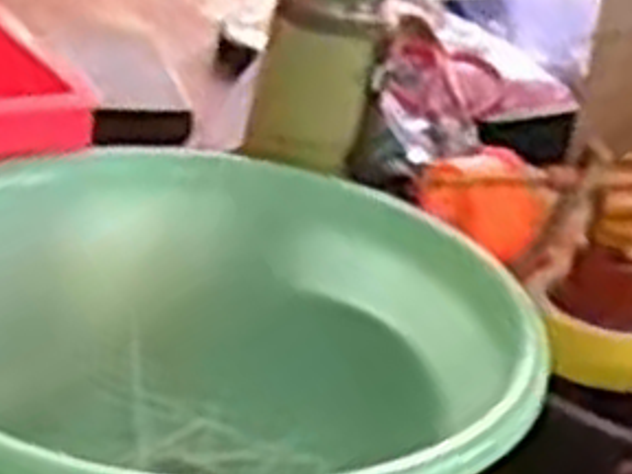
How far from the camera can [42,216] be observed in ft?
2.597

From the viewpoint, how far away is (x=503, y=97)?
108.0cm

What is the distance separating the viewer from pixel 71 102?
802 mm

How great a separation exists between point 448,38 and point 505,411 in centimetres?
56.5

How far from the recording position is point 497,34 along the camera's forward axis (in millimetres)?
1292

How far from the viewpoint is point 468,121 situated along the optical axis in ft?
3.418

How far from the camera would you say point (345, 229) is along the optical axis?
0.801 meters

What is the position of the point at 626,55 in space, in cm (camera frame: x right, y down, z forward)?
(21.1, -12.3, 106.6)

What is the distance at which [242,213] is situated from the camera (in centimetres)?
80.0

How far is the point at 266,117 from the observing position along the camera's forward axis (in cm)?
86.2

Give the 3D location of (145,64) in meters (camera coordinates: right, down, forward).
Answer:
(-0.136, -0.138, 1.272)

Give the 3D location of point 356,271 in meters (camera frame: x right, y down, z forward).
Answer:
(0.021, 0.018, 0.809)

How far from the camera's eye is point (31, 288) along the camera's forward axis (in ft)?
2.605
